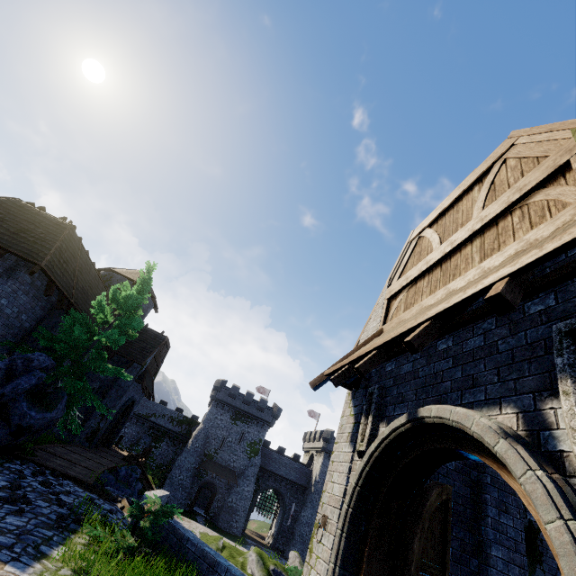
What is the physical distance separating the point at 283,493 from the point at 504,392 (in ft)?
173

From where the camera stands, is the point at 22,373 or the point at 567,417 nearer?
the point at 567,417

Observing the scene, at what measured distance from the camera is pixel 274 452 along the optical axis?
50531 mm

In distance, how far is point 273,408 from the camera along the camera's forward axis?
155 ft

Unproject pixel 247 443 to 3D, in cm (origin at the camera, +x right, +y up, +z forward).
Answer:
(-630, -2389, 4431)

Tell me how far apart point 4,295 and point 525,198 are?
53.4 ft

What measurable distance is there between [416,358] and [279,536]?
170 ft

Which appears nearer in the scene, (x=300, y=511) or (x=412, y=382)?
(x=412, y=382)

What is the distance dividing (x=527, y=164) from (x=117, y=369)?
15.8 metres

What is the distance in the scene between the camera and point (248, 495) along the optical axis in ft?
134

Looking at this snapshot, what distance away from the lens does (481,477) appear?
6.13m

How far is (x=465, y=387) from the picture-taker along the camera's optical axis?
3721 mm

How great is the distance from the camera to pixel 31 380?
32.4 ft

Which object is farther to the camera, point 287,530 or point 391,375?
point 287,530

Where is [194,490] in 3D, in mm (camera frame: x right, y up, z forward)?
(-12826, -27945, 39656)

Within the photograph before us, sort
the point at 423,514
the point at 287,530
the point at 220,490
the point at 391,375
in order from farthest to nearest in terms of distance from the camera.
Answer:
the point at 287,530 > the point at 220,490 > the point at 391,375 > the point at 423,514

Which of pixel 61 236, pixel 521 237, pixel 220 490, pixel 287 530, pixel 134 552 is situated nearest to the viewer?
pixel 521 237

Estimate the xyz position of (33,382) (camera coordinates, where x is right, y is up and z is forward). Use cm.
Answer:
(-875, -324, 991)

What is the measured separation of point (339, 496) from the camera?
520cm

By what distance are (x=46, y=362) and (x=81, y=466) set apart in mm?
5510

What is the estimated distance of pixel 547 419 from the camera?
8.70 feet

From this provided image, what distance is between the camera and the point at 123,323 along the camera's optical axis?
1441 cm

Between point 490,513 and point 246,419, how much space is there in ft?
146
